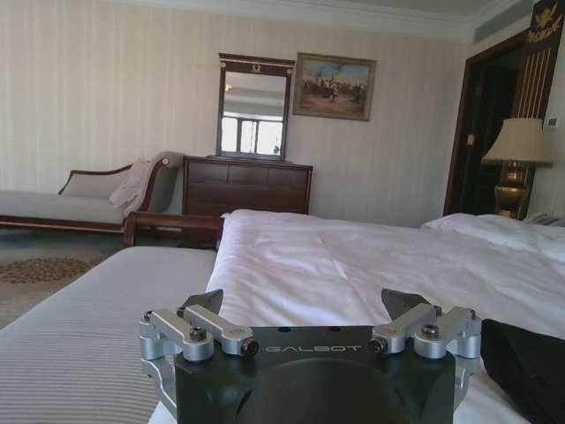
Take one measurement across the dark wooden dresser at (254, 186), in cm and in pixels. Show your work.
Actual size ≈ 113.1 cm
Opposite edges: (184, 186), (310, 186)
Size in pixels = 310 - 184 = 126 px
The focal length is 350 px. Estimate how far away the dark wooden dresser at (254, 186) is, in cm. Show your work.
Distance from the camera = focal length * actual size / size in pixels = 350 * 113.1 / 126 = 314.2 cm
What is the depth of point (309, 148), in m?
3.60
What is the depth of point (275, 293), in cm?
68.2
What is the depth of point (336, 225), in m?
1.47
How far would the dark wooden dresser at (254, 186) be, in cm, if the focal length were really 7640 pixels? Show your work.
Distance from the camera = focal length * actual size / size in pixels = 7640 * 113.1 / 126 = 6857.8 cm
